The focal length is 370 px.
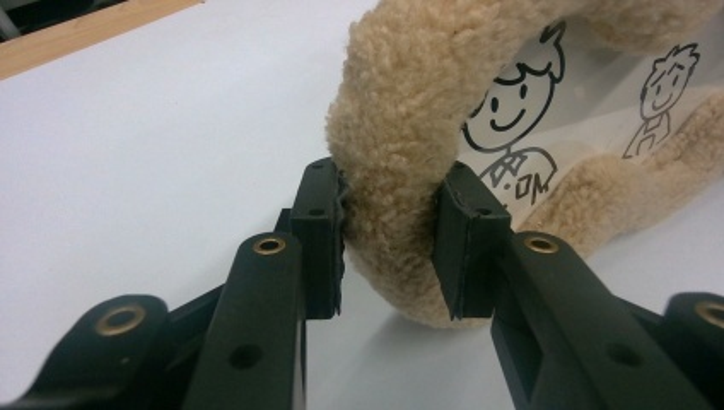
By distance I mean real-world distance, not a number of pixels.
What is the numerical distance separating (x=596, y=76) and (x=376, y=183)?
8.8 cm

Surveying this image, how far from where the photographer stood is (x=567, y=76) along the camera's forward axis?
4.61 inches

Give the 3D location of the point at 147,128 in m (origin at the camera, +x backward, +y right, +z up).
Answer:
(-0.220, -0.128, 0.046)

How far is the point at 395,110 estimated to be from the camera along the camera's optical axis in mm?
89

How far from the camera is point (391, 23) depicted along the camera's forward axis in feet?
0.289

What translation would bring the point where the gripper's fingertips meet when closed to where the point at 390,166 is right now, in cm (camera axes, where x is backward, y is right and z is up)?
(1.5, 0.2, 0.5)

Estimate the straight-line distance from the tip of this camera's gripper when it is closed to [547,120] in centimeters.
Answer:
6.6

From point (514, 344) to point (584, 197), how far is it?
9.6cm

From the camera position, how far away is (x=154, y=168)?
19.8cm

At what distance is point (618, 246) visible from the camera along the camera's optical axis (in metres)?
0.171

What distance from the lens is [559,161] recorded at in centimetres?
14.0

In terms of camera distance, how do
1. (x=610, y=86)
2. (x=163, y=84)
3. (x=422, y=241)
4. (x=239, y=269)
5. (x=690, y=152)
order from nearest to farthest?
(x=239, y=269) < (x=422, y=241) < (x=610, y=86) < (x=690, y=152) < (x=163, y=84)

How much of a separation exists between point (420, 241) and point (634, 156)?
0.374 feet

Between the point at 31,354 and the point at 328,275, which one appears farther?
the point at 31,354

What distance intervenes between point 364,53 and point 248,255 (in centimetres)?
5.6

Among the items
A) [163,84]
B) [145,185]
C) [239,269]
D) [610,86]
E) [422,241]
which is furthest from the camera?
[163,84]

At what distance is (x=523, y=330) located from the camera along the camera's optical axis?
73 mm

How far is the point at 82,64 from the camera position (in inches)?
10.52

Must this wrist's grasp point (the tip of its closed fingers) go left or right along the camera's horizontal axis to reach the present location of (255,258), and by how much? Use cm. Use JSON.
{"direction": "left", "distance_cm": 2.5}

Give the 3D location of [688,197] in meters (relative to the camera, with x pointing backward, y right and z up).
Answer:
(-0.167, 0.148, 0.004)

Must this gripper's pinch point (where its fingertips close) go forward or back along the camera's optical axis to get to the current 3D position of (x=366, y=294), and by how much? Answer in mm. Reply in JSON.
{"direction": "forward", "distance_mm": 46}

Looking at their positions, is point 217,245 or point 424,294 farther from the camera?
point 217,245

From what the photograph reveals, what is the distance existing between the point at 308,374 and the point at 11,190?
18.1 centimetres

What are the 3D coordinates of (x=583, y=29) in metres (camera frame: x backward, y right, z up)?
(-0.106, 0.064, 0.051)

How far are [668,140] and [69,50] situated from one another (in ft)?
1.264

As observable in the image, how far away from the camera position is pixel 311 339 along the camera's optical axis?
14.1 cm

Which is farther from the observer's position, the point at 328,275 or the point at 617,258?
the point at 617,258
